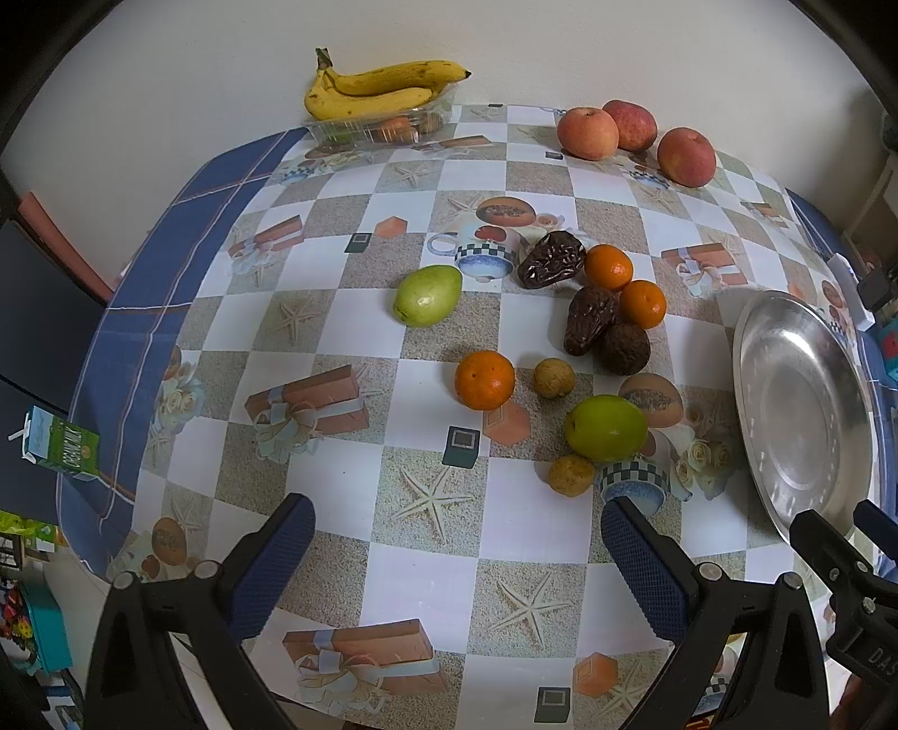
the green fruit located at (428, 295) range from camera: 212 millimeters
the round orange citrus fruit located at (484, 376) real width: 35 millimeters
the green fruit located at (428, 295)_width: 42 millimeters
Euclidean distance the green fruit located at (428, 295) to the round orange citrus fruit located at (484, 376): 65 millimeters
